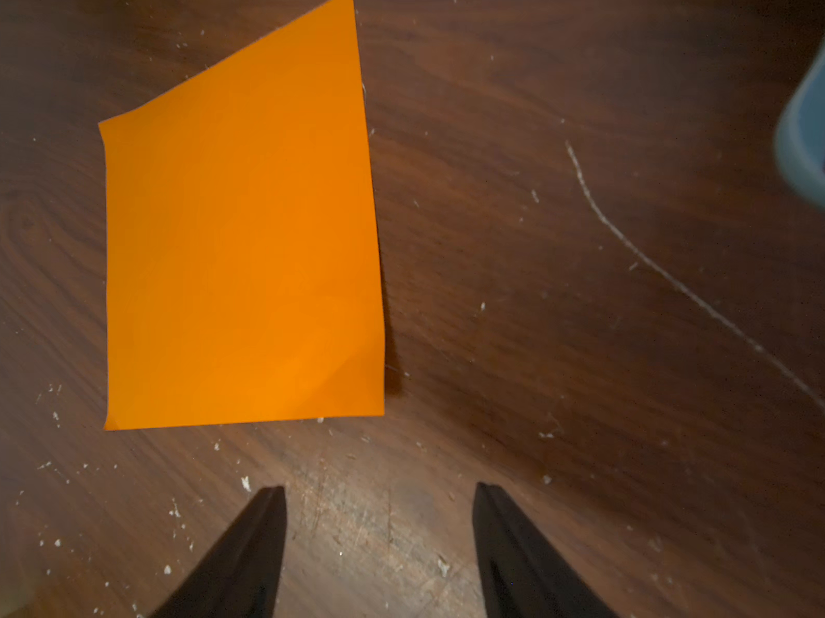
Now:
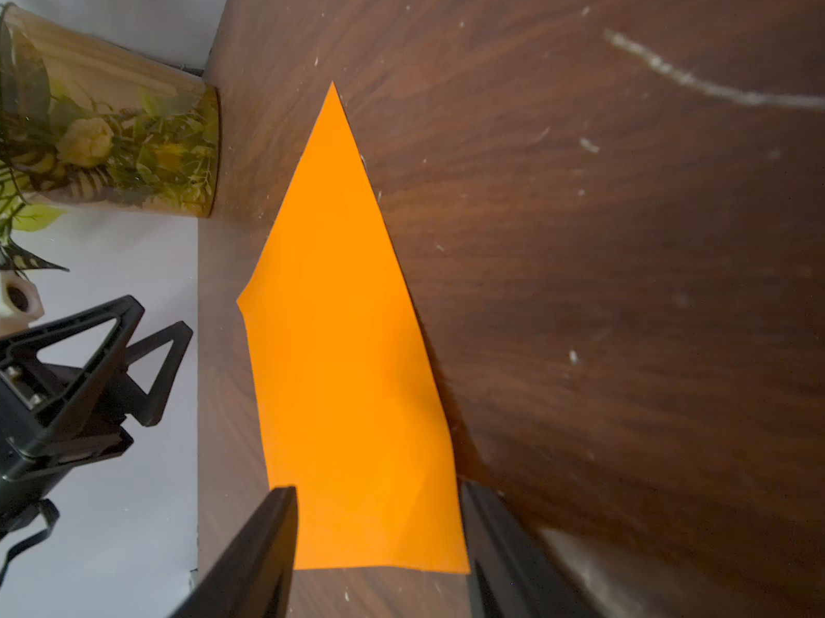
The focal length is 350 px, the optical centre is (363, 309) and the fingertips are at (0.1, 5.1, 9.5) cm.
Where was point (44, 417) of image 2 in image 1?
out of view
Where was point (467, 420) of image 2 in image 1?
[395, 326]
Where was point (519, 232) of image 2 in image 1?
[478, 223]
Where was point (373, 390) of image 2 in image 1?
[313, 286]
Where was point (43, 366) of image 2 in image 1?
out of view
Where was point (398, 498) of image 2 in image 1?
[313, 372]
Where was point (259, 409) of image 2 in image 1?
[108, 265]
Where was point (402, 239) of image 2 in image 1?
[383, 180]
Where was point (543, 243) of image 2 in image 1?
[490, 236]
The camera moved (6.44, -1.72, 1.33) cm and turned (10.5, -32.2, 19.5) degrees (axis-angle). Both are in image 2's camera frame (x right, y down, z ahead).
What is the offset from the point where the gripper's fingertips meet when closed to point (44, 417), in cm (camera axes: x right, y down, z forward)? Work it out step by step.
In image 1: out of view, so can't triangulate
Estimated depth ≈ 19.0 cm
Right of the camera ≈ -17.5 cm
Down from the camera ≈ 5.5 cm
From the fingertips = (right, down, depth) - fingertips = (-17.5, 5.5, 19.0) - (0.1, 5.1, 9.5) = (-17.6, 0.4, 9.5) cm
Would closing now pinch that exact spot? no
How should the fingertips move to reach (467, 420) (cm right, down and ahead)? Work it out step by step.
In image 1: (395, 326)
Lens distortion: small
Corrected for the turn = (395, 326) rotated by (-10.5, 32.2, -19.5) degrees = (650, 349)
Parallax in x = 650 - 467 = 183 px
Pixels from centre = 650 - 363 = 287 px
Depth = (focal length · move right - pixels from centre · move ahead) / parallax = (350 · 6.44 - 287 · 1.33) / 183 = (2254 - 381.71) / 183 = 1872.29 / 183 = 10.2 cm
Right of the camera ≈ 3.0 cm
Down from the camera ≈ 3.0 cm
From the fingertips = (right, down, depth) - fingertips = (3.0, 3.0, 10.2) - (0.1, 5.1, 9.5) = (2.9, -2.1, 0.7) cm
Would closing now pinch that exact spot? no
